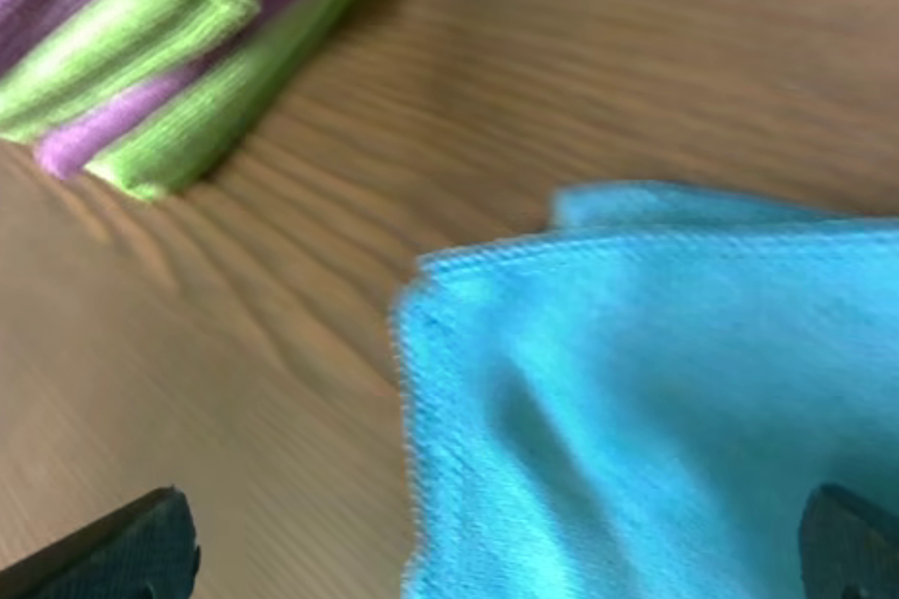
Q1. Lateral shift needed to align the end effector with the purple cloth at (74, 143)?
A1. It comes to 15.9 cm left.

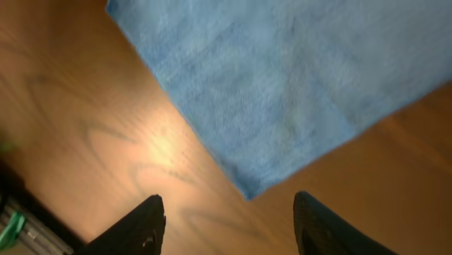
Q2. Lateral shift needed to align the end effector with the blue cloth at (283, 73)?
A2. It comes to 6.5 cm right.

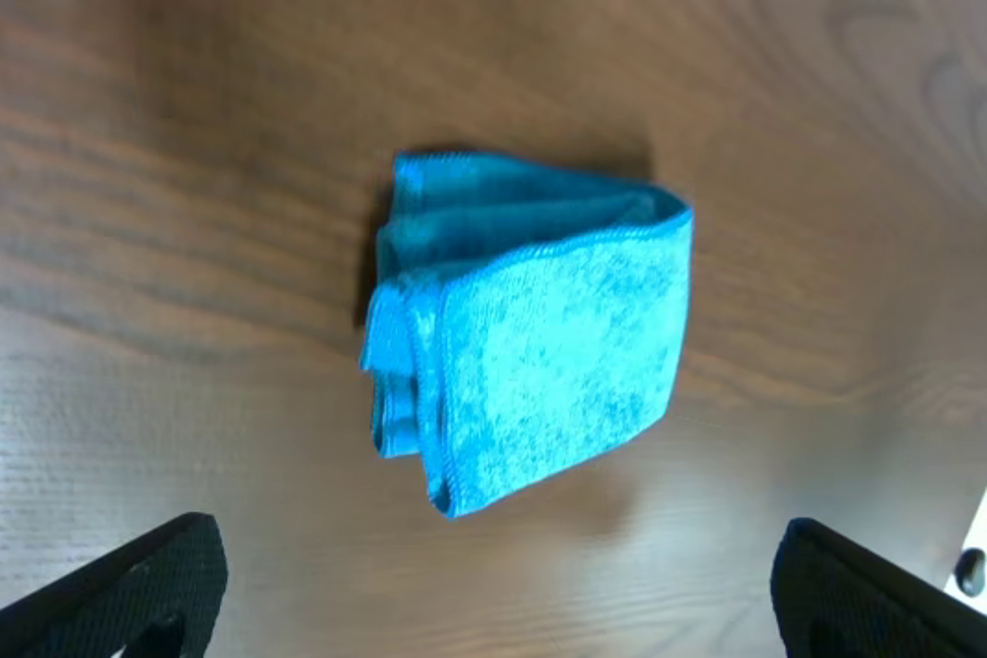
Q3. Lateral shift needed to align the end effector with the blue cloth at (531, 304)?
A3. It comes to 1.5 cm right.

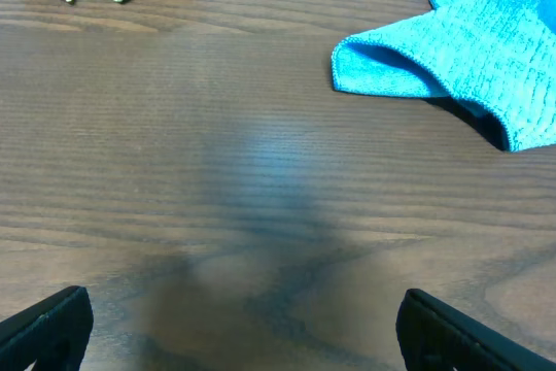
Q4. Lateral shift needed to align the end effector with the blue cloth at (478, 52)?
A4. It comes to 19.1 cm right.

